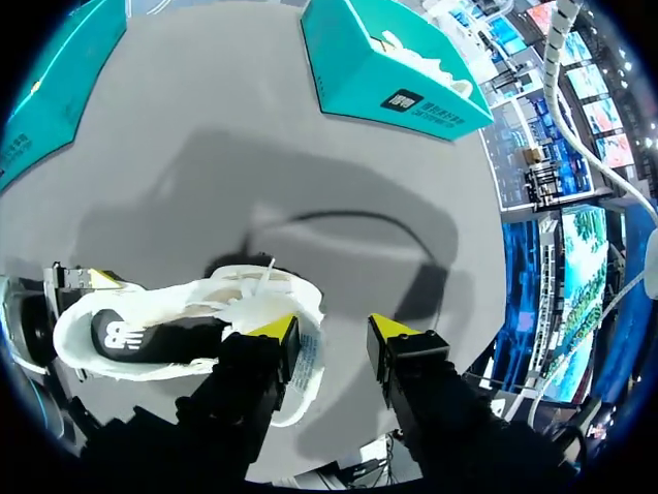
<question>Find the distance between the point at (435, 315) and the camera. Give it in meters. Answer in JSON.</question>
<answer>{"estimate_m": 0.38}</answer>
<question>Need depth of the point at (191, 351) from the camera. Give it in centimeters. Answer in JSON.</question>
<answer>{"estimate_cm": 20}</answer>
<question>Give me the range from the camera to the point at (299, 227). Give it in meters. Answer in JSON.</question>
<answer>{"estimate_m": 0.27}</answer>
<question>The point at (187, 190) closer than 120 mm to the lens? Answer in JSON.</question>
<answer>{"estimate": false}</answer>
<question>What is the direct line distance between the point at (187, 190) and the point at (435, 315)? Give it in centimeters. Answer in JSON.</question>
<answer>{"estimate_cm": 45}</answer>
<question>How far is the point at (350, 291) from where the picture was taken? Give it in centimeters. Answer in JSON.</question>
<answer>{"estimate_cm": 30}</answer>
